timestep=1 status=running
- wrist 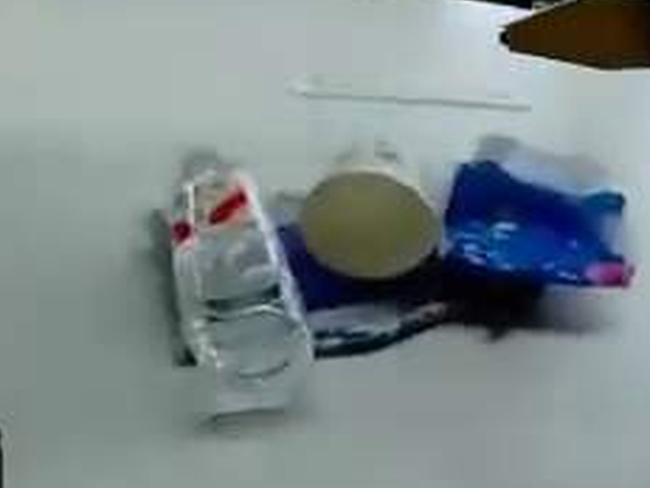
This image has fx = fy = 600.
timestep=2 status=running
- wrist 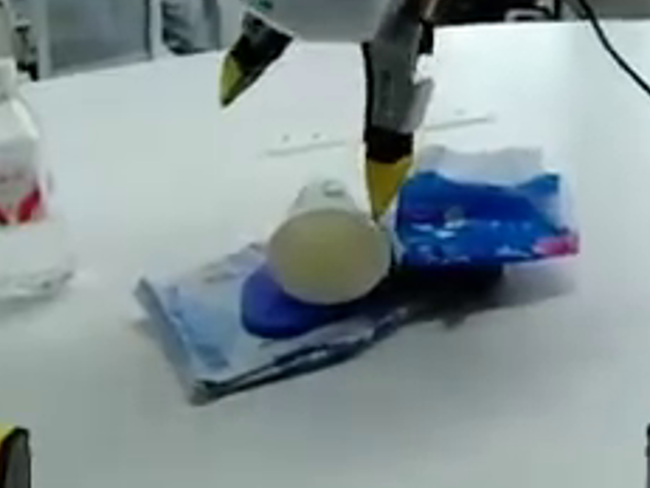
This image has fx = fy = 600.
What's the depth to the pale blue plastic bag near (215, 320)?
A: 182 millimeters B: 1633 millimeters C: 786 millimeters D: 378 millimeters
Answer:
D
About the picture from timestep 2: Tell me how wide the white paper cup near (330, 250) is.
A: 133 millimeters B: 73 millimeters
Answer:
B
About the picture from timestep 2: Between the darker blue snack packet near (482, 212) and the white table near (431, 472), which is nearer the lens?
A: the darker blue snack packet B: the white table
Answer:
B
